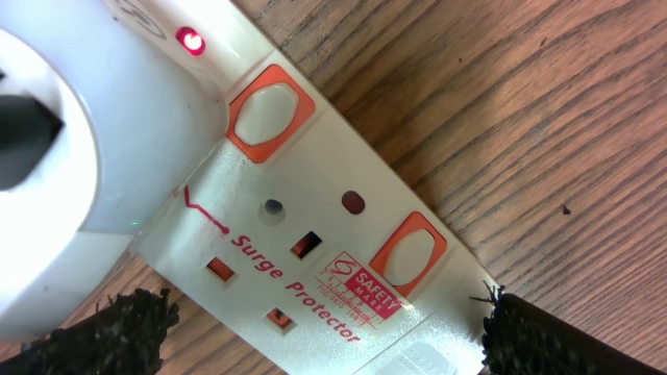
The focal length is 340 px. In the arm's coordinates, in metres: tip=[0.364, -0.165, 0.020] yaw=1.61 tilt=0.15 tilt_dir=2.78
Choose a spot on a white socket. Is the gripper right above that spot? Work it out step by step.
White socket: pixel (314, 245)
Going straight down, the gripper lands at: (329, 309)
Error right in the image ≈ -0.004 m
Error up in the image ≈ 0.020 m
Image right, in the arm's axes = (cos(yaw), sin(yaw)) = (cos(1.61), sin(1.61)) = (-0.039, 0.999)
Image up, in the arm's axes = (-sin(yaw), cos(yaw)) = (-0.999, -0.039)
Move = error right · image right + error up · image up = -0.004 · (-0.039, 0.999) + 0.020 · (-0.999, -0.039) = (-0.020, -0.005) m
Target = tip + move = (0.364, -0.165) + (-0.020, -0.005) = (0.344, -0.170) m
Distance to move = √((-0.020)² + (-0.005)²) = 0.021 m
Lined up (within 0.02 m)? 0.021 ≥ 0.02, so no
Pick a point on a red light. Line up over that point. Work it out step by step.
Red light: pixel (190, 41)
Going straight down, the gripper lands at: (329, 309)
Error right in the image ≈ -0.031 m
Error up in the image ≈ 0.070 m
Image right, in the arm's axes = (cos(yaw), sin(yaw)) = (cos(1.61), sin(1.61)) = (-0.039, 0.999)
Image up, in the arm's axes = (-sin(yaw), cos(yaw)) = (-0.999, -0.039)
Move = error right · image right + error up · image up = -0.031 · (-0.039, 0.999) + 0.070 · (-0.999, -0.039) = (-0.069, -0.034) m
Target = tip + move = (0.364, -0.165) + (-0.069, -0.034) = (0.295, -0.199) m
Distance to move = √((-0.069)² + (-0.034)²) = 0.077 m
Lined up to begin with (within 0.02 m)? 0.077 ≥ 0.02, so no
